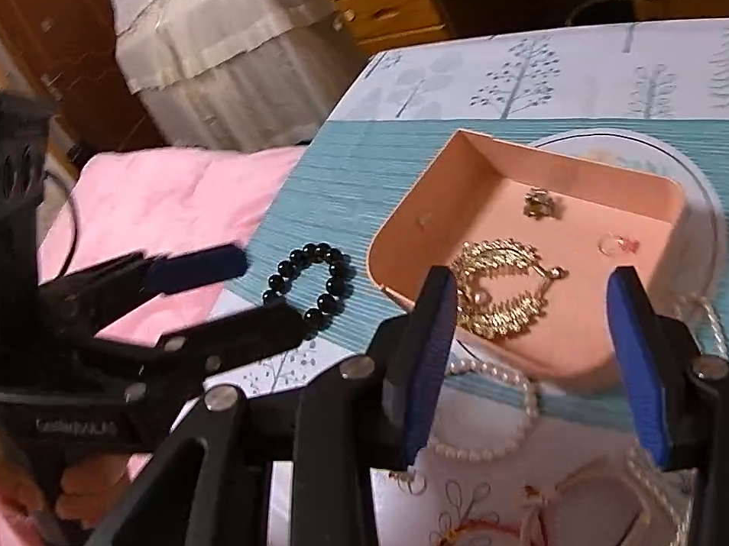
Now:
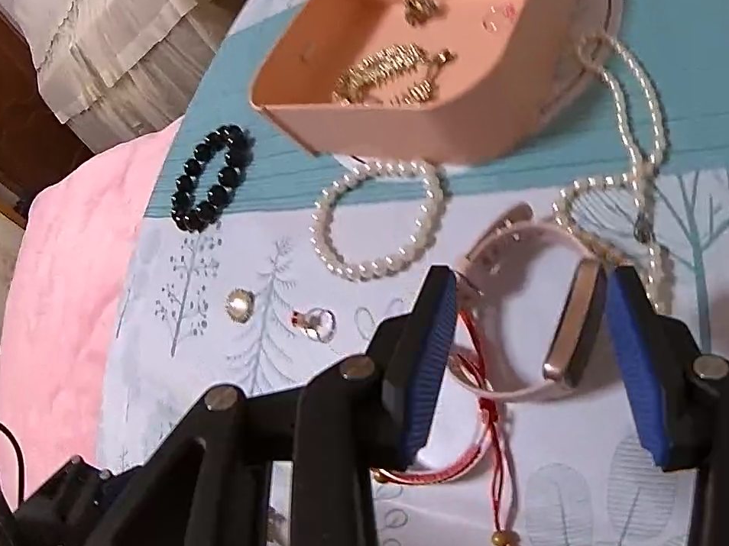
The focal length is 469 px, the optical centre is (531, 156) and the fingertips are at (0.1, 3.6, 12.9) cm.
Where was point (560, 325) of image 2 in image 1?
out of view
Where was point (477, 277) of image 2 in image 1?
[559, 499]
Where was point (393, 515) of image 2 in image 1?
out of view
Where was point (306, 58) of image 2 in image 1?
[422, 224]
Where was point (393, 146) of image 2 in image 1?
[499, 354]
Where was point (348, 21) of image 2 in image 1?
[465, 187]
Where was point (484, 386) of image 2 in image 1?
out of view
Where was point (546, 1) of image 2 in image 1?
[659, 250]
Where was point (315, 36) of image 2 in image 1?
[432, 202]
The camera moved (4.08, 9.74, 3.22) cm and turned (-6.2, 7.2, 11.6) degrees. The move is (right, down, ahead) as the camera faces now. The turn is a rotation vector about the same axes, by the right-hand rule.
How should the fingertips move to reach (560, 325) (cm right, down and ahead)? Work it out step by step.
In image 1: out of view, so can't triangulate
Estimated depth ≈ 13.8 cm
Right of the camera ≈ 0.9 cm
Down from the camera ≈ 5.2 cm
From the fingertips = (right, down, depth) - fingertips = (0.9, 5.2, 13.8) - (0.1, 3.6, 12.9) = (0.8, 1.6, 0.9) cm
Would closing now pinch that exact spot? maybe
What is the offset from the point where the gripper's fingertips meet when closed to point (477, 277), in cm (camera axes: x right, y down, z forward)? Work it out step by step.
In image 1: (559, 499)
Lens distortion: too large to triangulate
Estimated depth ≈ 17.6 cm
Right of the camera ≈ -2.1 cm
Down from the camera ≈ 4.7 cm
From the fingertips = (right, down, depth) - fingertips = (-2.1, 4.7, 17.6) - (0.1, 3.6, 12.9) = (-2.2, 1.1, 4.7) cm
Would closing now pinch that exact spot? no
